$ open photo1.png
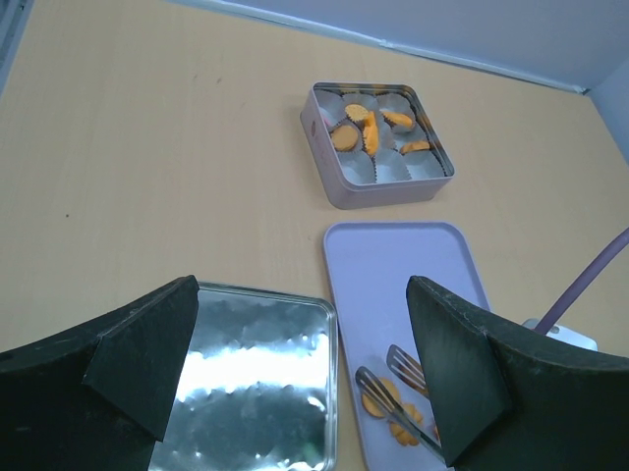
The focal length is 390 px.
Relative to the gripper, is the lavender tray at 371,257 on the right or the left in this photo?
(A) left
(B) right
(B) right
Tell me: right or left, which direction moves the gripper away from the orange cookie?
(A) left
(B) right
(A) left
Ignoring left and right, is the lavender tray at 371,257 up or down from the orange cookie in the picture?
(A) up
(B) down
(B) down
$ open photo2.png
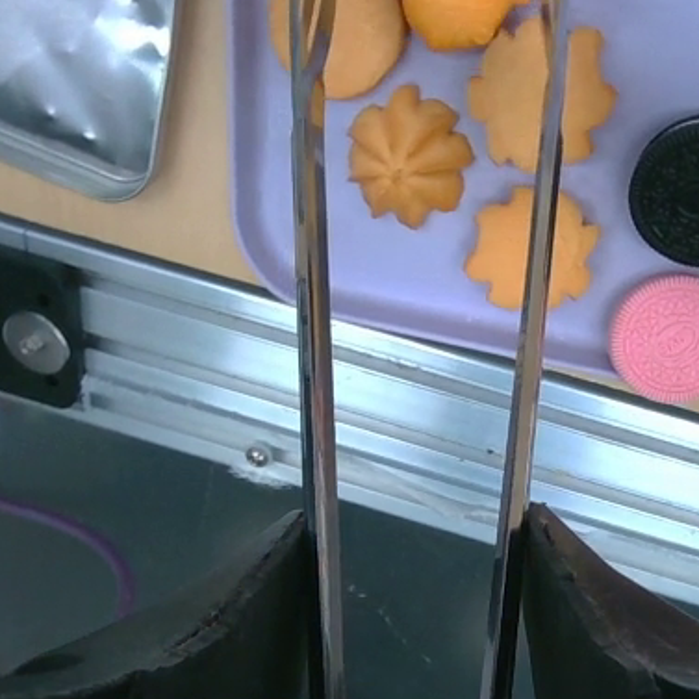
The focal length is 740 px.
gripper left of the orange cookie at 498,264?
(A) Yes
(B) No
(A) Yes
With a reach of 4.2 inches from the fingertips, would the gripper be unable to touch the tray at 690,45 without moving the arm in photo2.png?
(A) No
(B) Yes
(B) Yes
